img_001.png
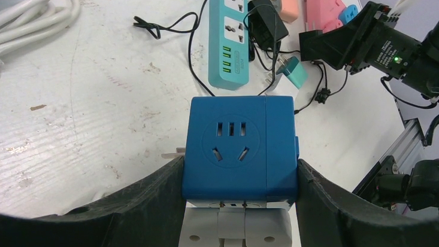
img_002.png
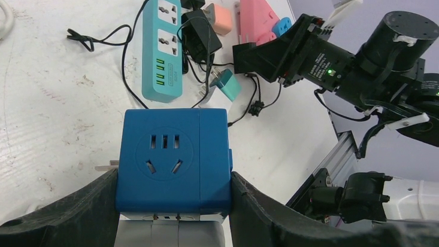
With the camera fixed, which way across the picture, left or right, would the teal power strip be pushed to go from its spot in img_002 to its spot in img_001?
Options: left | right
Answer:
right
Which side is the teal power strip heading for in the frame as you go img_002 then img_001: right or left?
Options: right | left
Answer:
right
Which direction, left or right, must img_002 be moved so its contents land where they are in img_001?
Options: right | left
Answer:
right
